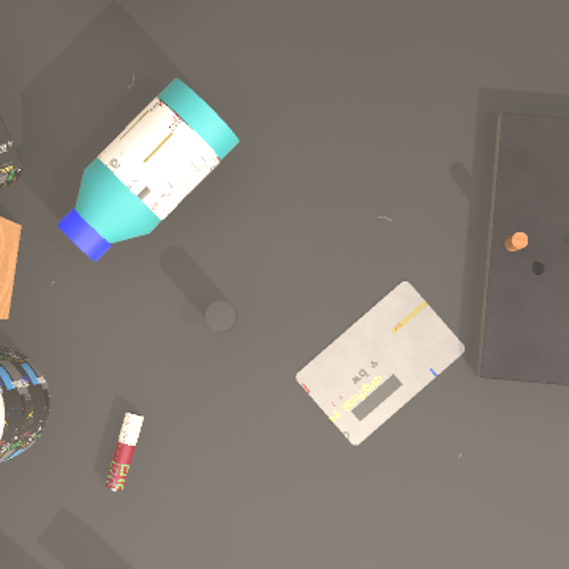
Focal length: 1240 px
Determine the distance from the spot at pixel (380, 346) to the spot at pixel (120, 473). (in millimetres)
165

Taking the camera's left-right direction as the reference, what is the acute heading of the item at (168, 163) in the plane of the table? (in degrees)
46

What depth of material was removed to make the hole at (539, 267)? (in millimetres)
9

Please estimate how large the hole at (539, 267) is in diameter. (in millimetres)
9

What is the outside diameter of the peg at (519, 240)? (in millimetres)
9

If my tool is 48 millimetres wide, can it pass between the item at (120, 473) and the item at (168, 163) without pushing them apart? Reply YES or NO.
YES

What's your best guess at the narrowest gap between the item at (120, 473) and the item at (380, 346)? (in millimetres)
90

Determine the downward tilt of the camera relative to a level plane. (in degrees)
88

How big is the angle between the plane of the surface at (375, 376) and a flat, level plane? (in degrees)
0

